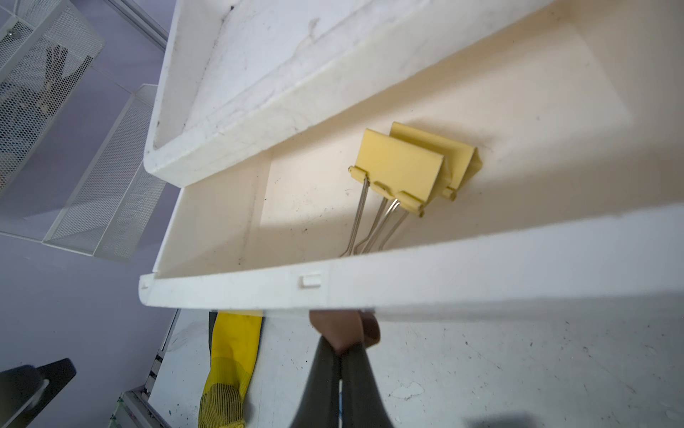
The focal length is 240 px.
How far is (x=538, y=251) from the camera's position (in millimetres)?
50

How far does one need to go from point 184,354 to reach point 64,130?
447 mm

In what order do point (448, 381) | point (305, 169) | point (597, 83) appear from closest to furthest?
point (597, 83), point (305, 169), point (448, 381)

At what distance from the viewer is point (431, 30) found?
7.0 centimetres

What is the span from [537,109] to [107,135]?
0.676 m

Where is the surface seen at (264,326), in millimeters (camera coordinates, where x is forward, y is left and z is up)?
(383, 117, -174)

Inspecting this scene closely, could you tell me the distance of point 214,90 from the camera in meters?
0.166

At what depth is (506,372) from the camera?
0.696ft

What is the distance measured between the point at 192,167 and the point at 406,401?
27.6 cm

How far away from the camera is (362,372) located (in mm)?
71

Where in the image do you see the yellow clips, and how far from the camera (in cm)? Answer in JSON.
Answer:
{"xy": [402, 167], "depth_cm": 11.3}

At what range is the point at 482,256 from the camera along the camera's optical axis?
56 millimetres

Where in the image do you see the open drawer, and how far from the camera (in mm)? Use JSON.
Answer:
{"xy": [444, 281], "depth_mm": 58}

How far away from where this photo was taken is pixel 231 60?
169mm

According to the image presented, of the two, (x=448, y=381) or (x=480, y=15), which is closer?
(x=480, y=15)

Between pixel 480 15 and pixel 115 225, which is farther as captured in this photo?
pixel 115 225

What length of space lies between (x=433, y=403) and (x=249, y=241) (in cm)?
22.6

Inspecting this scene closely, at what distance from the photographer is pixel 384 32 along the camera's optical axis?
0.235 ft

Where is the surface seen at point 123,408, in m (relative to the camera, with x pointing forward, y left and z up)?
(0.490, 0.439, -0.379)
